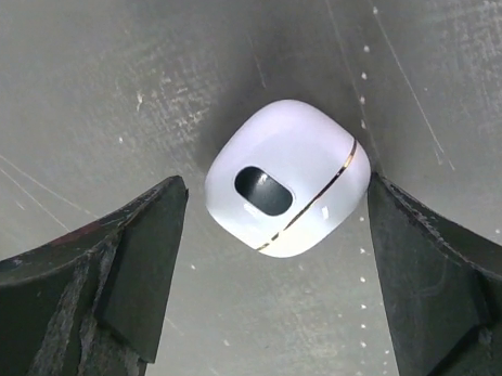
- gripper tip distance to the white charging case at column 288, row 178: 2.0 centimeters.
